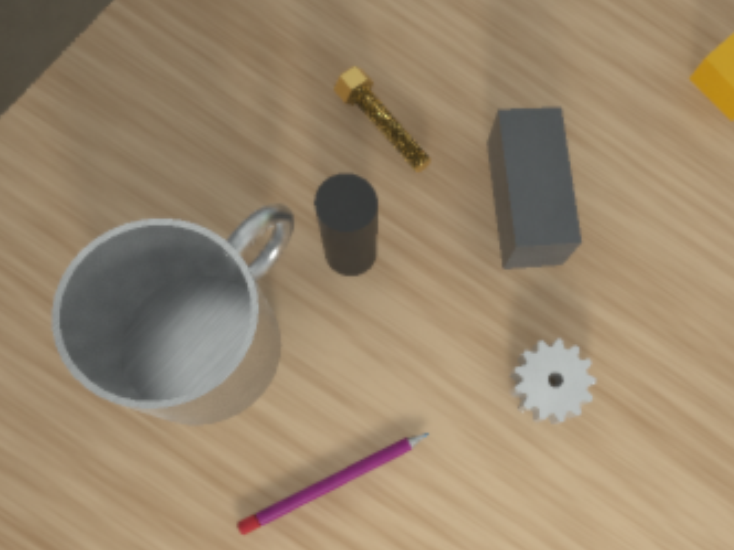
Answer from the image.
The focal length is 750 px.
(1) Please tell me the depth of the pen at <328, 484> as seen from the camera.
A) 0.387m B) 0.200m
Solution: A
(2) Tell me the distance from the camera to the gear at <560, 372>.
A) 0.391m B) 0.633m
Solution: A
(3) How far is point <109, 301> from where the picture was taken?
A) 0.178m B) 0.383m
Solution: B
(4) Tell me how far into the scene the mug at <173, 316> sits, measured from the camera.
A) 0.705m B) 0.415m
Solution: B
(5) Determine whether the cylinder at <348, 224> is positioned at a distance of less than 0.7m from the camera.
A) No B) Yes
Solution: B
